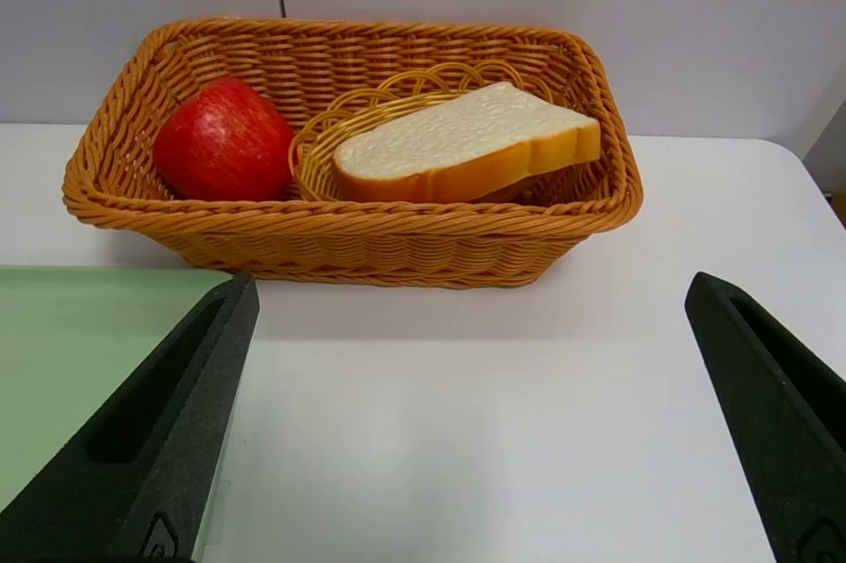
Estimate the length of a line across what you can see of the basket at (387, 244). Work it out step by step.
Actual size ≈ 29.4 cm
Edges: (79, 144), (633, 161)
Size in pixels = √((633 - 79)² + (161 - 144)²) = 554 px
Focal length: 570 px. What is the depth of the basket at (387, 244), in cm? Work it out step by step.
Distance from the camera = focal length × actual size / size in pixels = 570 × 29.4 / 554 = 30.2 cm
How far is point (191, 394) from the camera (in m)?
0.089
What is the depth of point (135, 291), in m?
0.349
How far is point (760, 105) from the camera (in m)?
0.452
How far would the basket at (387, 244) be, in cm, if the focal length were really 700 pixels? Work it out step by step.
Distance from the camera = focal length × actual size / size in pixels = 700 × 29.4 / 554 = 37.1 cm
